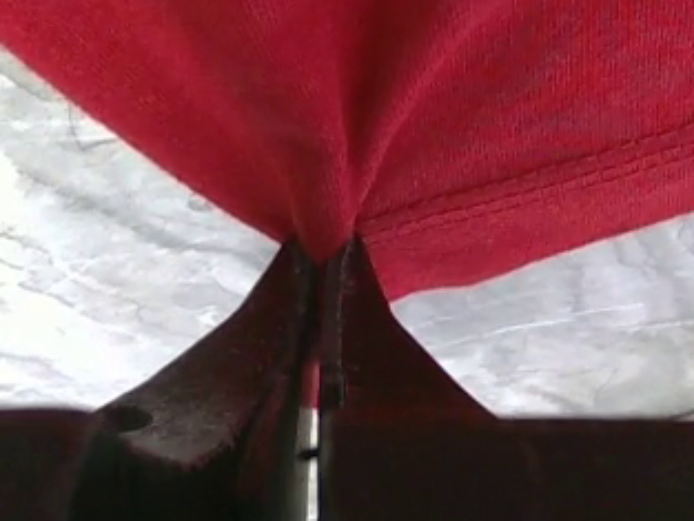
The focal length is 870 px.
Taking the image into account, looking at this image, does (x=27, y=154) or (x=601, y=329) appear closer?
(x=27, y=154)

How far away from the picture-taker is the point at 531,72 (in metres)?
0.12

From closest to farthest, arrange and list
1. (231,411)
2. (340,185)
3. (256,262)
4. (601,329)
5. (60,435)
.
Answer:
(60,435), (231,411), (340,185), (256,262), (601,329)

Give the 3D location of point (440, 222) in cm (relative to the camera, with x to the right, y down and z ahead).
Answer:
(1.6, -0.6, 14.6)

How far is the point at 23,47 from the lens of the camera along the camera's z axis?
11.0 centimetres

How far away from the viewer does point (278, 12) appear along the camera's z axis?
0.359 feet

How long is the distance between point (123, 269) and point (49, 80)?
43 millimetres

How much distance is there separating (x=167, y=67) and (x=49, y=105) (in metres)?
0.02

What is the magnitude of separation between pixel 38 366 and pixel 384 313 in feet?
0.30

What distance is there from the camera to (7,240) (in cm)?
14.1

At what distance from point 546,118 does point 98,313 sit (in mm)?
86

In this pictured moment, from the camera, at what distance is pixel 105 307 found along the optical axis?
15.9 centimetres

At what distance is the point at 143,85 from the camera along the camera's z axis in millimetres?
117

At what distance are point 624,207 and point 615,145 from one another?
0.02 m

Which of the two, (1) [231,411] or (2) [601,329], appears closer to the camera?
(1) [231,411]

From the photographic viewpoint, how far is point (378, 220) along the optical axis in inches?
5.67

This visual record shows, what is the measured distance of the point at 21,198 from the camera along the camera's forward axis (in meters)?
0.13

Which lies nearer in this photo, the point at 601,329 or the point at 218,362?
the point at 218,362

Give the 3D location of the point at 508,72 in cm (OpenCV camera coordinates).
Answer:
(2.3, -2.7, 12.2)

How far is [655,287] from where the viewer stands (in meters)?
0.17

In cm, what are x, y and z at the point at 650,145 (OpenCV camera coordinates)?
(4.9, -1.9, 13.8)

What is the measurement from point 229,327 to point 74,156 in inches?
1.64

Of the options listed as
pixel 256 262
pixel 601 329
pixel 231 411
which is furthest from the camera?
pixel 601 329
